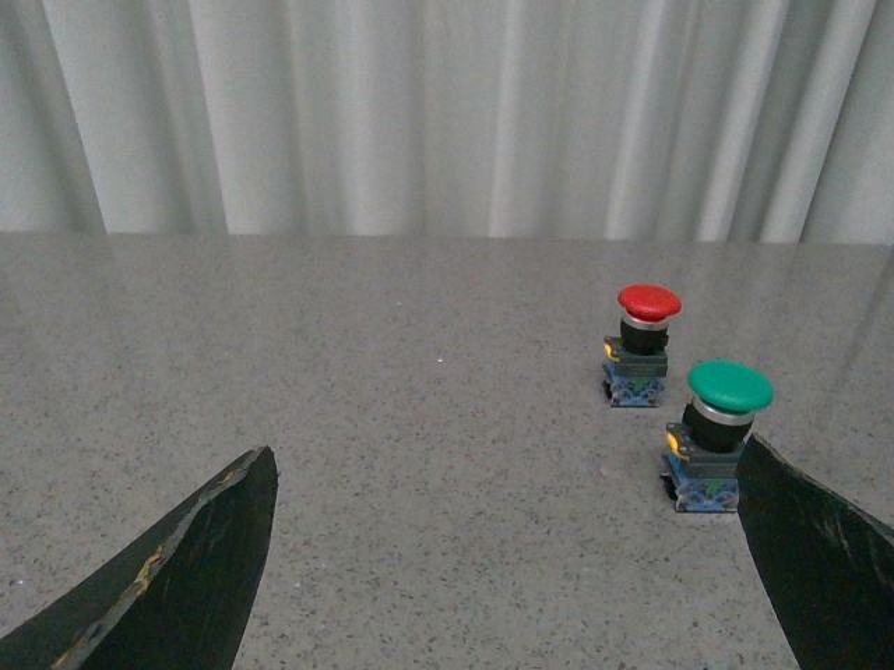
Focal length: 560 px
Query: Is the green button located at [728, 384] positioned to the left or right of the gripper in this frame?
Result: Confirmed: right.
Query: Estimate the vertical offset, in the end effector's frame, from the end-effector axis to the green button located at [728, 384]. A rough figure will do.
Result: Move 3 inches down.
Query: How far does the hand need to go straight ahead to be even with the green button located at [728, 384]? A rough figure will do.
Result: Roughly 6 inches.
